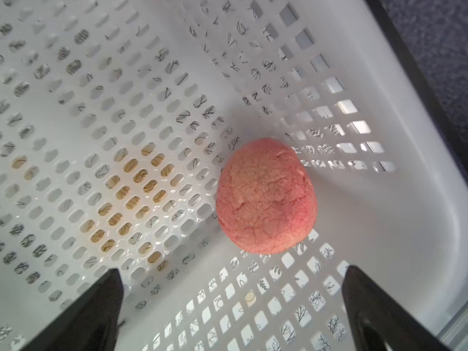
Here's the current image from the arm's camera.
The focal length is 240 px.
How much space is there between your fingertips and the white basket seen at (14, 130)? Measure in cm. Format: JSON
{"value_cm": 16.3}
